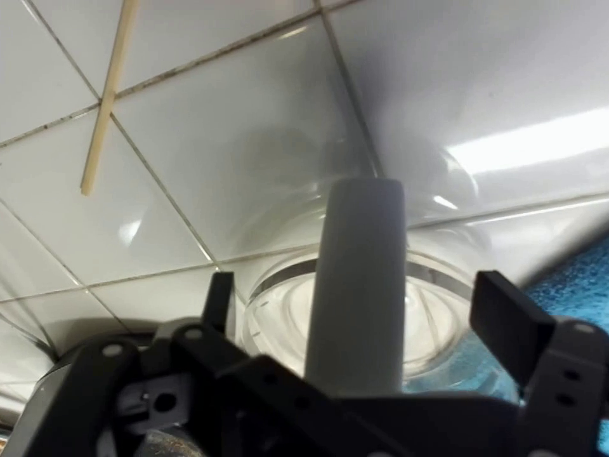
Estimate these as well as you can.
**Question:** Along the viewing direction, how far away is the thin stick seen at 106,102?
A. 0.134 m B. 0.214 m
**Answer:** B.

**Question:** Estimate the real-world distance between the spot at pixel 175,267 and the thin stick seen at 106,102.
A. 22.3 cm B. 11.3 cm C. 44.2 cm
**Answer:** B.

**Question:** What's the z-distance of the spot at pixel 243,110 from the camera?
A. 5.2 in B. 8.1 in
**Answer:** B.

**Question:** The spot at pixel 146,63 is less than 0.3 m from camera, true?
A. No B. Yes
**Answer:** B.

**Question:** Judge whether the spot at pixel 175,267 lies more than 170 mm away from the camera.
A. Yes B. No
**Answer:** A.

